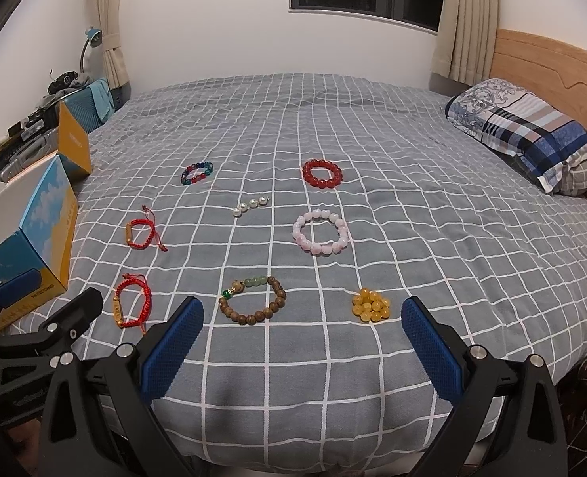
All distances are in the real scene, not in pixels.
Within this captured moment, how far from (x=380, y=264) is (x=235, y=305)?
0.162 metres

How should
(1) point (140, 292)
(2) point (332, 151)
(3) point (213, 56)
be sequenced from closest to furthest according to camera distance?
(1) point (140, 292) < (2) point (332, 151) < (3) point (213, 56)

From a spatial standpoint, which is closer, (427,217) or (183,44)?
(427,217)

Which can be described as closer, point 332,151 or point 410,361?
point 410,361

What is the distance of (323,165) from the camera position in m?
0.427

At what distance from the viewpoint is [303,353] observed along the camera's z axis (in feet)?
0.602

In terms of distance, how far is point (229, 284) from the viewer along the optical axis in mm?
239

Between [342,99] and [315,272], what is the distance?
2.783 feet

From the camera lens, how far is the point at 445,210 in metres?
0.331

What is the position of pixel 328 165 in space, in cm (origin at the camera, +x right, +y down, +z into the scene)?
(6.1, -13.1, 42.1)

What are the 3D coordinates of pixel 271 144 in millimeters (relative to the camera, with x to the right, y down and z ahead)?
(-51, -210, 515)

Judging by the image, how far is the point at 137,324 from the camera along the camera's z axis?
19.4 cm

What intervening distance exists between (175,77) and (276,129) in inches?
36.67

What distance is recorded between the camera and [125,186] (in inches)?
15.20

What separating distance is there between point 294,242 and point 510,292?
0.291 metres

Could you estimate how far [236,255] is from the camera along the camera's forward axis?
0.270m

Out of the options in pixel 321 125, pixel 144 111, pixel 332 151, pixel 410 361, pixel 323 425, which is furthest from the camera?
pixel 144 111

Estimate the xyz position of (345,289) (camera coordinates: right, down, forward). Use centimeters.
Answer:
(5.2, 5.1, 23.6)

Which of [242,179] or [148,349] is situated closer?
[148,349]

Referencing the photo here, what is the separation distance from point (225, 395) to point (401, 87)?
52.61 inches

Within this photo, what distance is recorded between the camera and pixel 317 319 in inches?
8.13

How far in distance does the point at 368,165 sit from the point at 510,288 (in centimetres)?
32.7

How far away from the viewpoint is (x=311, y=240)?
0.293 meters
